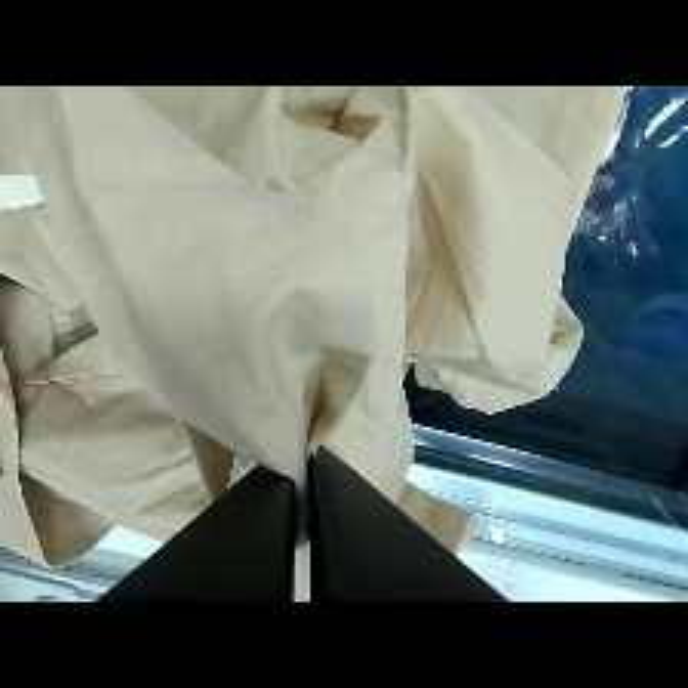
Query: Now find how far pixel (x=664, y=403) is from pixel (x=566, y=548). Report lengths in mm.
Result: 105
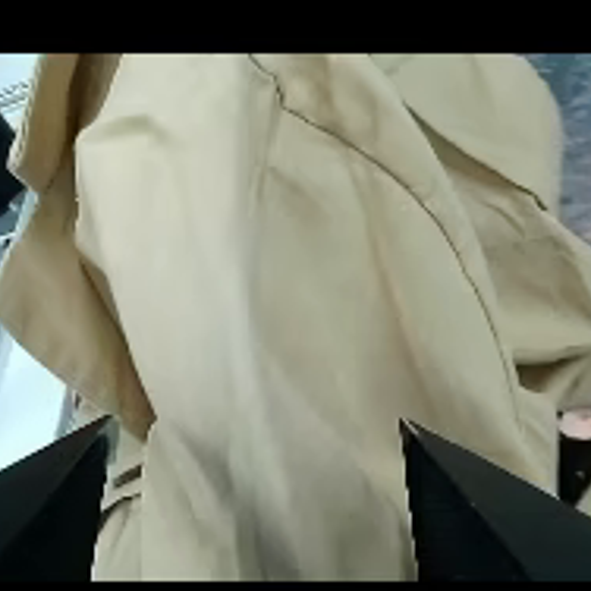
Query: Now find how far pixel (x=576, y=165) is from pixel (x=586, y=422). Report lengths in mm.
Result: 208
